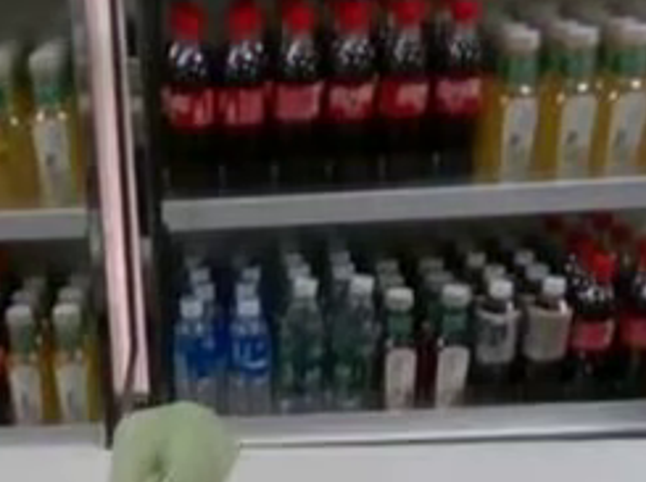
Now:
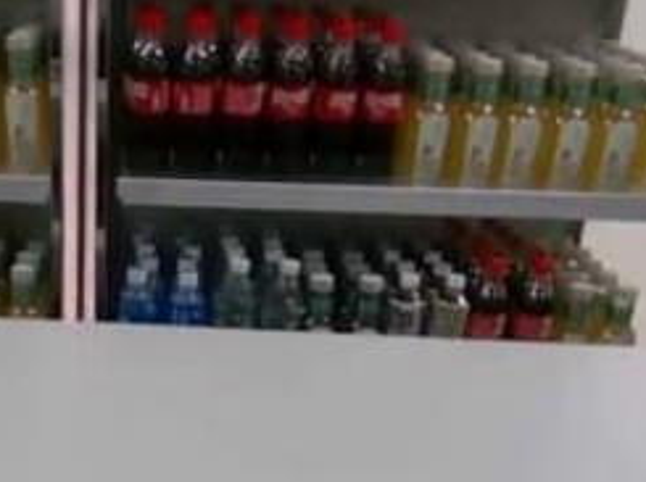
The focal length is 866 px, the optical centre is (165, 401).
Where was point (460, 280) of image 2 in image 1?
[559, 284]
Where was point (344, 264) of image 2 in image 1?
[422, 274]
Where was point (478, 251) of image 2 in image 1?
[577, 246]
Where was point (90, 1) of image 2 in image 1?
[119, 8]
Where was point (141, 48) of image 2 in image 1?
[178, 55]
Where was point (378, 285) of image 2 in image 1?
[464, 297]
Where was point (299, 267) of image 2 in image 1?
[372, 284]
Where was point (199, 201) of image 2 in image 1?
[255, 220]
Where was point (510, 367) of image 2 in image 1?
out of view
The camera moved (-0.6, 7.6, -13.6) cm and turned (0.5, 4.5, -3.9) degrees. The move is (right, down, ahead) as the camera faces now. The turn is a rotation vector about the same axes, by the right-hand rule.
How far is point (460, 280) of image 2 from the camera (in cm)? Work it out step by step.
Same point in image 1: (559, 284)
Lens distortion: small
With the camera's turn undone = (559, 284) rotated by (-0.5, -4.5, 3.9) degrees = (486, 319)
Parallax in y = 319 - 280 = 39 px
Pixels from centre = 319 - 401 = -82 px
Depth = (focal length * move down - pixels from centre * move ahead) / parallax = (866 * 7.6 - (-82) * (-13.6)) / 39 = (6581.6 - 1115.2) / 39 = 5466.4 / 39 = 140.2 cm
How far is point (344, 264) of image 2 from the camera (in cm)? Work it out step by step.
Same point in image 1: (422, 274)
Lens distortion: small
With the camera's turn undone = (422, 274) rotated by (-0.5, -4.5, 3.9) degrees = (357, 299)
Parallax in y = 299 - 264 = 35 px
Pixels from centre = 299 - 401 = -102 px
Depth = (focal length * move down - pixels from centre * move ahead) / parallax = (866 * 7.6 - (-102) * (-13.6)) / 35 = (6581.6 - 1387.2) / 35 = 5194.4 / 35 = 148.4 cm
